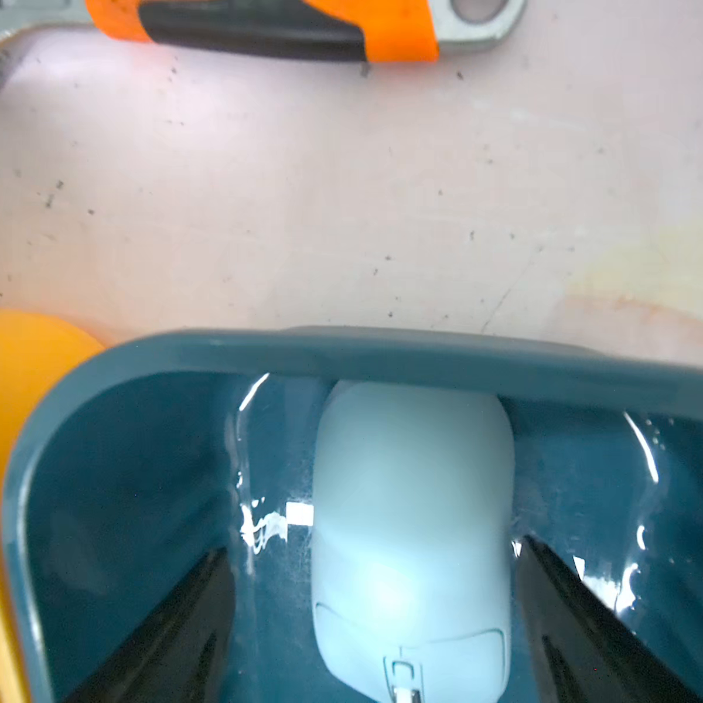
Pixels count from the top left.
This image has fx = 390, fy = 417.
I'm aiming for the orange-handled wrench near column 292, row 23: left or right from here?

That's left.

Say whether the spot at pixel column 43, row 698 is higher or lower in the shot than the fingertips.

The spot at pixel column 43, row 698 is lower in the shot.

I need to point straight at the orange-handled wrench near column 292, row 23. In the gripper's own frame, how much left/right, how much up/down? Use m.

The alignment correction needed for the orange-handled wrench near column 292, row 23 in the gripper's own frame is 0.020 meters left and 0.110 meters up.

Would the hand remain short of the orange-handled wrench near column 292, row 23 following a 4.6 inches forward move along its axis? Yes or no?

No

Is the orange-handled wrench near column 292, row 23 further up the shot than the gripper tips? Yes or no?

Yes.

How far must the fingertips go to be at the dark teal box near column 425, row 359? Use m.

The fingertips are 0.064 meters from the dark teal box near column 425, row 359.

